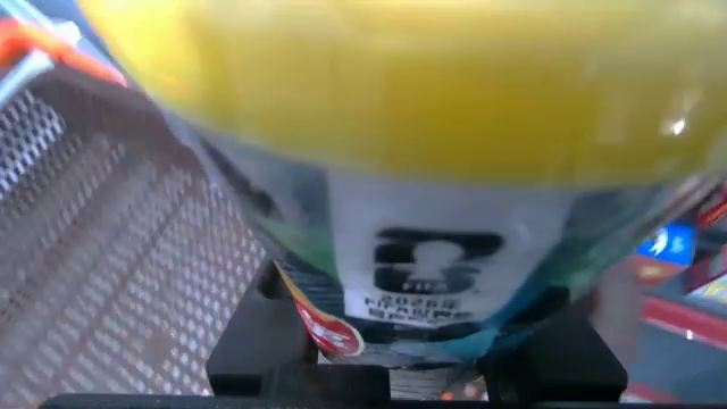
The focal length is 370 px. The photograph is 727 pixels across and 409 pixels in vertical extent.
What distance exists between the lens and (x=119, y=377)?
0.309m

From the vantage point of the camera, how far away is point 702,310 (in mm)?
486

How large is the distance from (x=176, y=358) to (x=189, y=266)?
0.249 feet

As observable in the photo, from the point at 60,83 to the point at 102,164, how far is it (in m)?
0.082

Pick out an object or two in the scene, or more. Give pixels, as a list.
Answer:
- yellow lid (397, 92)

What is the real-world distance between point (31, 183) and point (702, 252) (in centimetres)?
74.6

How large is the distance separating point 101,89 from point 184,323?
8.90 inches

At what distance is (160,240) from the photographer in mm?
342

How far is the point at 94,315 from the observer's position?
1.087 feet

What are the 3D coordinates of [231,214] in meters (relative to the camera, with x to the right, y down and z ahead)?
(-0.122, 0.006, 0.343)

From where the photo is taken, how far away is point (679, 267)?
0.428 meters

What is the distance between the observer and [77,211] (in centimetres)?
37.1

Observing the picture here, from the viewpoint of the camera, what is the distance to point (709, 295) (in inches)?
18.18

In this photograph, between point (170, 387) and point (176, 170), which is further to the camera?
point (176, 170)

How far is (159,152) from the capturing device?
1.225 ft

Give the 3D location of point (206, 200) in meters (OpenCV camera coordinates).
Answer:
(-0.147, -0.006, 0.349)
